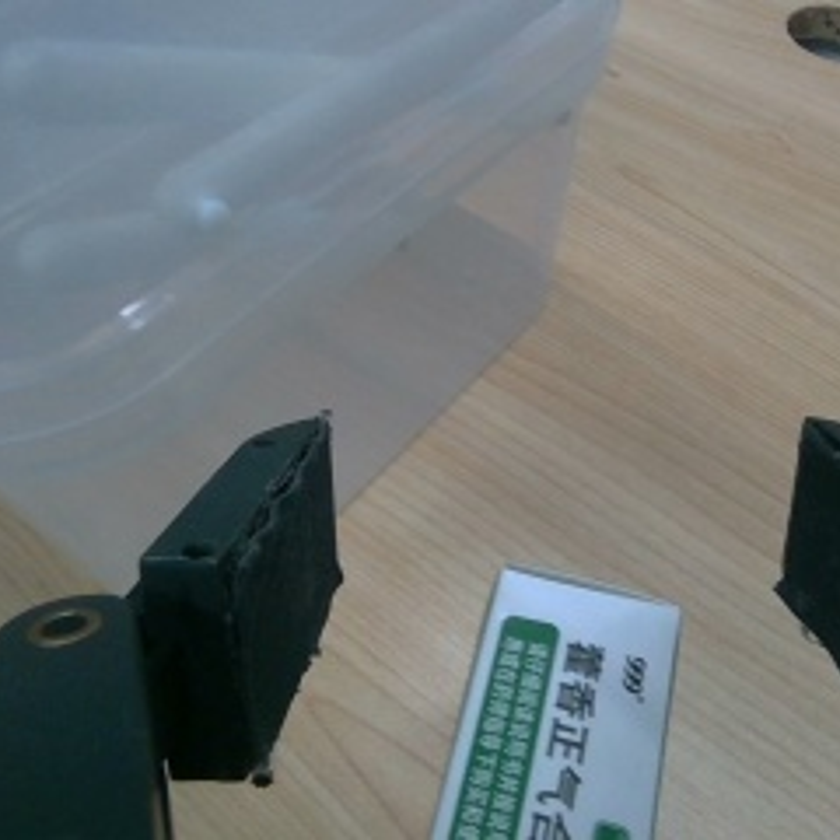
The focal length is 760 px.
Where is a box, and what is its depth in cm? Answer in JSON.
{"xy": [561, 736], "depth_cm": 10.1}
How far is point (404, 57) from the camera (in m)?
0.138
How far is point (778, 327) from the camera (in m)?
0.264
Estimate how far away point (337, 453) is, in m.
0.201
